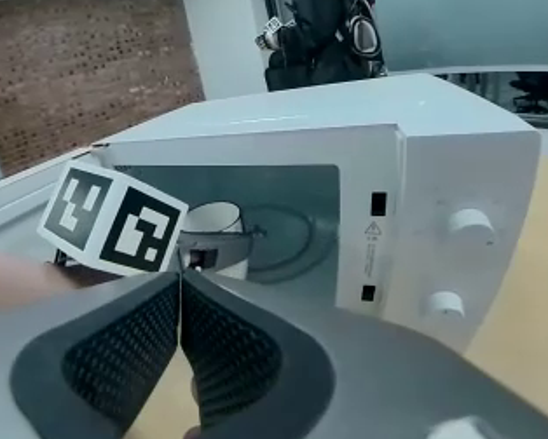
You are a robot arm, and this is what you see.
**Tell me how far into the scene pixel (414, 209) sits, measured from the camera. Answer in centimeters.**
I'd say 19.8 centimeters.

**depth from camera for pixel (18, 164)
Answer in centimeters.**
The depth is 181.2 centimeters.

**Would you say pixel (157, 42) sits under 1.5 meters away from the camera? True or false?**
False.

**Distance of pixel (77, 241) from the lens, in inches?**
Depth: 5.7 inches.

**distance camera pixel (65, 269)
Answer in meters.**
Somewhere near 0.175 meters.

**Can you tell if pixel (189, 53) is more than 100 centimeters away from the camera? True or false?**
True.

